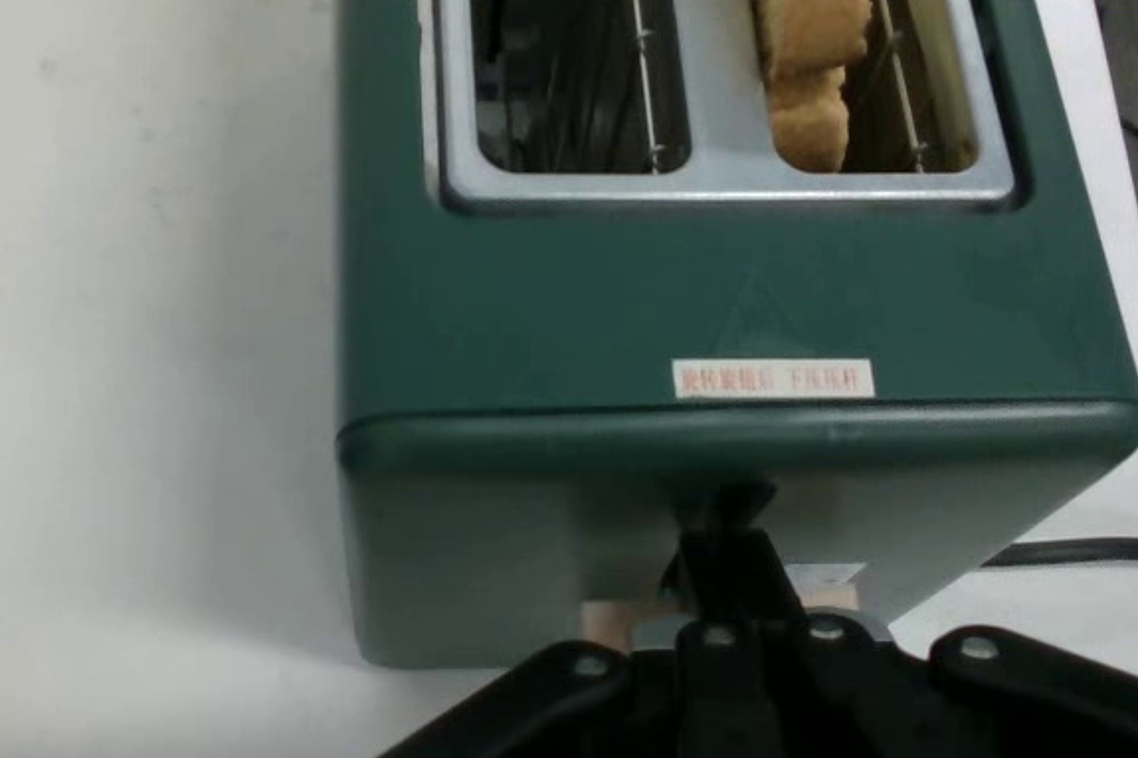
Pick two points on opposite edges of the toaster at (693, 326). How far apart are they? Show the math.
Real size ≈ 12.2 cm
Endpoints: (341, 326), (1123, 326)
Apparent size = 1123 − 341 = 782 px
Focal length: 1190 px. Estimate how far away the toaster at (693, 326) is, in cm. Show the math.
Depth = focal length × real size ÷ apparent size = 1190 × 12.2 ÷ 782 = 18.6 cm
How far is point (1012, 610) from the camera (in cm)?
34.5
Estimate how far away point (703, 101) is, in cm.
19.6
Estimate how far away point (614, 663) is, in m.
0.144
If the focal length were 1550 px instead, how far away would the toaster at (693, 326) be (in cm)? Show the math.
Depth = focal length × real size ÷ apparent size = 1550 × 12.2 ÷ 782 = 24.2 cm
